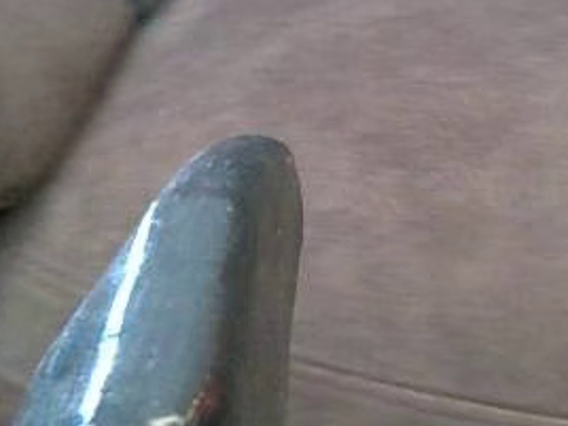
I'm trying to figure out if the spot at pixel (x=333, y=28) or the spot at pixel (x=420, y=143) is closer to the camera. Which?
Answer:
the spot at pixel (x=420, y=143)
In this picture, how far from the camera is the spot at pixel (x=369, y=242)?
Answer:
11.0 in
please estimate depth for the spot at pixel (x=399, y=73)
Answer:
12.2 in
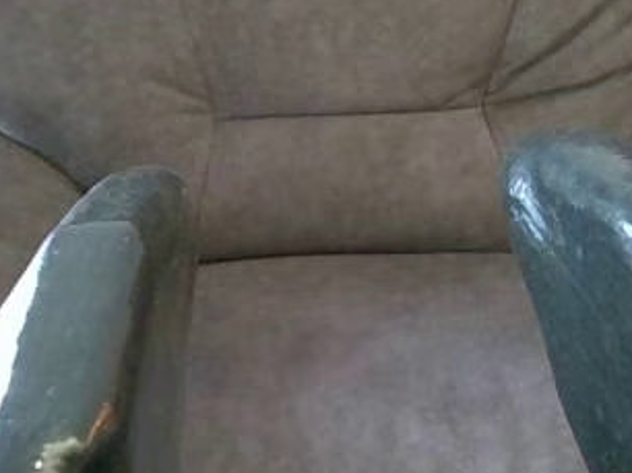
I'm trying to figure out if the spot at pixel (x=277, y=401) or the spot at pixel (x=269, y=129) is closer to the camera. Which?
Answer:
the spot at pixel (x=277, y=401)
In this picture, how far from the camera is the spot at pixel (x=265, y=60)?
Answer:
26.5 in
please estimate depth for the spot at pixel (x=566, y=199)
Answer:
3.2 in
